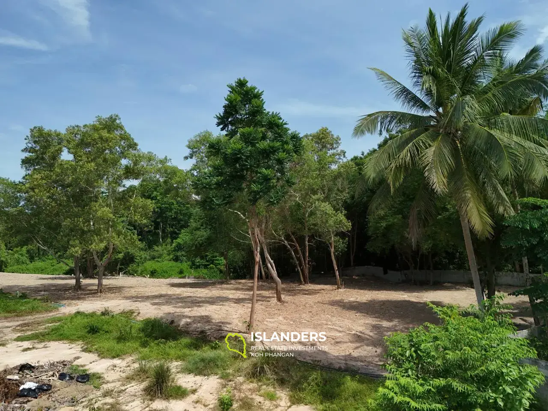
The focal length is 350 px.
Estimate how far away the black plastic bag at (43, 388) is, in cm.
566.8
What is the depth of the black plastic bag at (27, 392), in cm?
545.7
